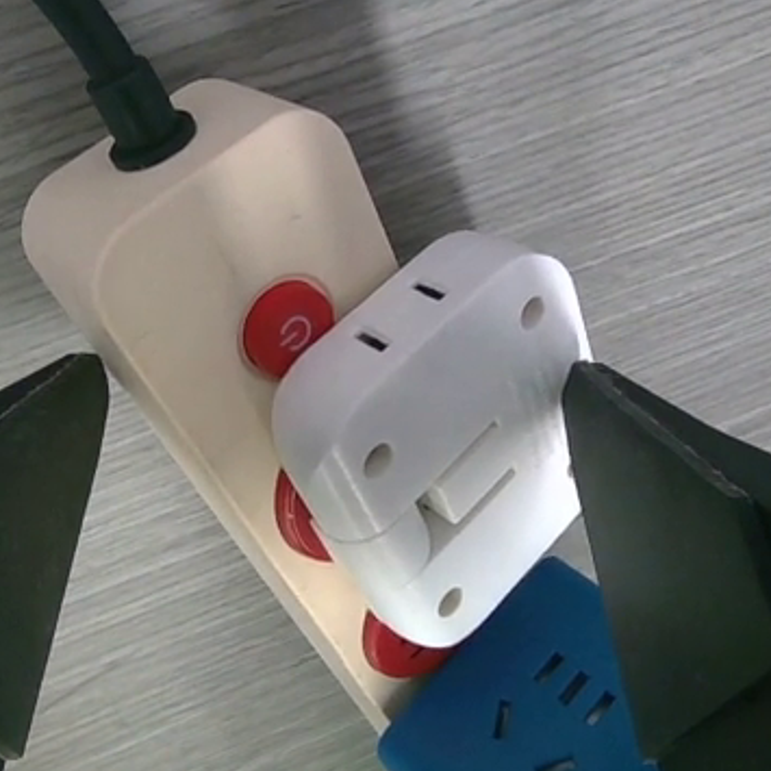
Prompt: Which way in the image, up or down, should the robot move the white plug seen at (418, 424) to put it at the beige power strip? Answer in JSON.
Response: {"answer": "up"}

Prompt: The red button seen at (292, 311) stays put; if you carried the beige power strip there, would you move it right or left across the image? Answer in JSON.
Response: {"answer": "right"}

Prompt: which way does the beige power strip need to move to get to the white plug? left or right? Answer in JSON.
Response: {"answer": "right"}

